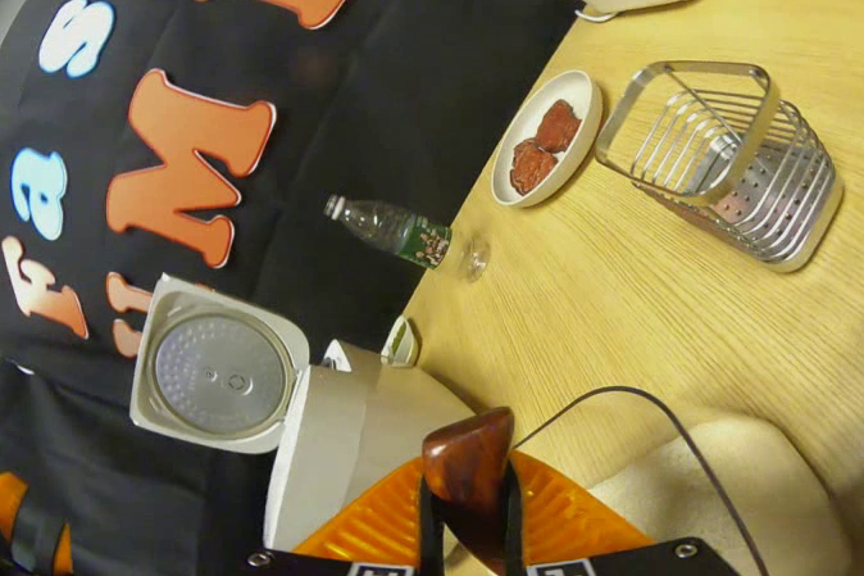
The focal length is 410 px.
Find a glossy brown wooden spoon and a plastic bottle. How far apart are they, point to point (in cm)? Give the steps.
Glossy brown wooden spoon: pixel (468, 457), depth ≈ 10.0 cm
Plastic bottle: pixel (398, 232), depth ≈ 47.0 cm
Offset in the image plane ≈ 13.2 cm
Depth offset = 47.0 - 10.0 = 37.0 cm
Straight-line distance = sqrt(offset in the image plane^2 + depth offset^2) = sqrt(13.2^2 + 37.0^2) = 39.3 cm
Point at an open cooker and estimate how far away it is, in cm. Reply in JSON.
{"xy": [340, 441], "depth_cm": 24.2}
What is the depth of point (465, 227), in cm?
66.7
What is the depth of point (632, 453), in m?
0.219
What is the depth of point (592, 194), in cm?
37.8
